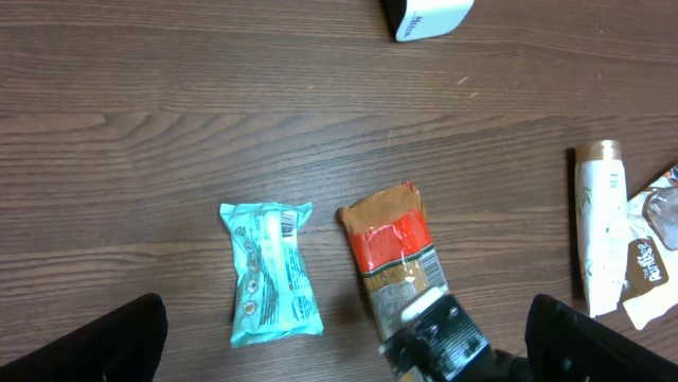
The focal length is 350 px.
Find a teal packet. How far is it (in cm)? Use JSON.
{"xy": [277, 307], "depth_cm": 30.5}
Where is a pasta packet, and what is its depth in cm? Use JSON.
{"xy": [385, 219], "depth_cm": 34.2}
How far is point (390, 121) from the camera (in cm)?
39.4
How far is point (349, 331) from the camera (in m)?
0.351
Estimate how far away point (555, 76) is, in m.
0.468
